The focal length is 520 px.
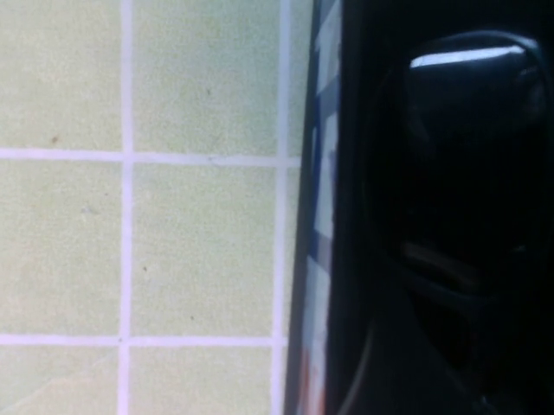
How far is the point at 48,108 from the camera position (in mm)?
136

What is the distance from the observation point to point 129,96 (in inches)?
5.37

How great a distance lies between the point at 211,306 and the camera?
0.141 metres

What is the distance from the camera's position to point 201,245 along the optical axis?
0.459 feet

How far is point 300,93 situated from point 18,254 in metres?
0.085

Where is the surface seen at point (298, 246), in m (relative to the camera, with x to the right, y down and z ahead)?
(0.006, 0.008, 0.141)

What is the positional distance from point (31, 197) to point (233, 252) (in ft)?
0.177

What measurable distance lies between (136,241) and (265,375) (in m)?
0.050

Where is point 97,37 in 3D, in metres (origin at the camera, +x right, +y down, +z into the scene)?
(-0.045, -0.046, 0.135)

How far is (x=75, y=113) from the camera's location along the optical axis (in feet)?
0.447

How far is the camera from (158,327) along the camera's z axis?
141mm

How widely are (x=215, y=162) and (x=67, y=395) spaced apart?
73 mm

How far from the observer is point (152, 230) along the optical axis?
139mm

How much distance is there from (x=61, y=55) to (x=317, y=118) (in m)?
0.068

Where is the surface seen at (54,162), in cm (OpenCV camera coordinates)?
(-5.7, -1.5, 13.7)

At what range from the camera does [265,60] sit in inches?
5.42

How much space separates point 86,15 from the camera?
0.443ft
